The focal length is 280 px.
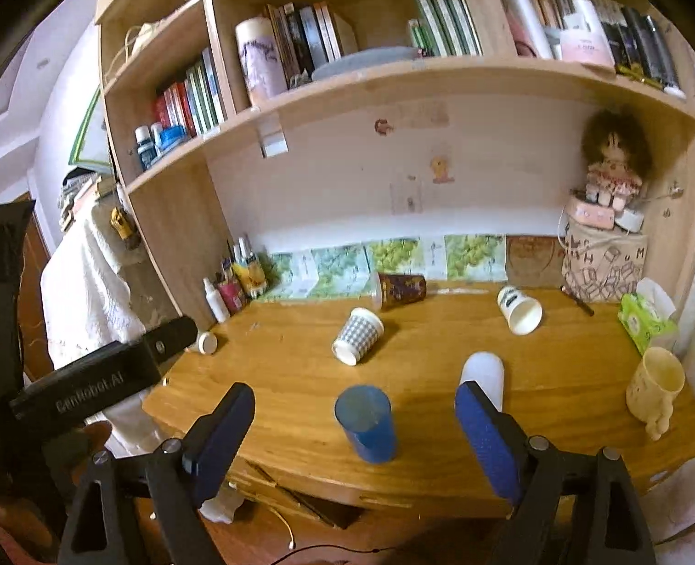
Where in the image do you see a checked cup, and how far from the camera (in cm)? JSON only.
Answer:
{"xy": [358, 336], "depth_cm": 48.1}

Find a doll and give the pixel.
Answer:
(614, 177)

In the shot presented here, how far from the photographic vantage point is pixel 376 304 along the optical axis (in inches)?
24.18

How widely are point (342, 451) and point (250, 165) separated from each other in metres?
0.72

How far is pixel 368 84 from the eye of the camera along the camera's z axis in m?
0.30

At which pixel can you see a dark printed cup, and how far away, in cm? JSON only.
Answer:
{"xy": [400, 290], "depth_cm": 58.4}

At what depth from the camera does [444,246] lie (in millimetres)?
665

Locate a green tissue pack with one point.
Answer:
(644, 321)

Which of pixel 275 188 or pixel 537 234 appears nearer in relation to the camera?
pixel 537 234

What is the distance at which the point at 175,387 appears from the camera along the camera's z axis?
21.08 inches

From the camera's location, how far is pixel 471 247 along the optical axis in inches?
25.31

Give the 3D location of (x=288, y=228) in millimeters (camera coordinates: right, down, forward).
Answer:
(-166, -154, 775)

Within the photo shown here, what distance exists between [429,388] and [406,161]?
0.48 metres

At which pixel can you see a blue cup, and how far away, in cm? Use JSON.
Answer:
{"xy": [367, 424], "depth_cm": 26.8}

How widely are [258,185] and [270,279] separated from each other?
0.30 meters

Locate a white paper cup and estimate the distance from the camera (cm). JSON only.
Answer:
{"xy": [520, 309], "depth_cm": 43.4}

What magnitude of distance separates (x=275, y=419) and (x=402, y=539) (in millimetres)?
742

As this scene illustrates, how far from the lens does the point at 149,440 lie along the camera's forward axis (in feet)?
1.89

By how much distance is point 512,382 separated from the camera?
36.5 cm

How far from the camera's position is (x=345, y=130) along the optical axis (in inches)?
23.36

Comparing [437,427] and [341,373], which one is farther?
[341,373]

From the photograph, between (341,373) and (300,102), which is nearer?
(300,102)

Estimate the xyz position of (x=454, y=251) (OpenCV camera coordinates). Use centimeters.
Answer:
(26.4, -7.9, 66.3)
